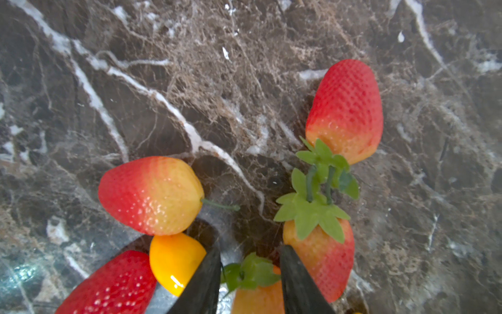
From the camera's view, does the kumquat at pixel (174, 261) add to the count of things on the gripper's right side?
Answer:
No.
To wedge a folded napkin into the gap between the strawberry at pixel (258, 296) and the kumquat at pixel (174, 261), which side of the strawberry at pixel (258, 296) should it go against, from the camera's view: left or right?
Answer:
Left.
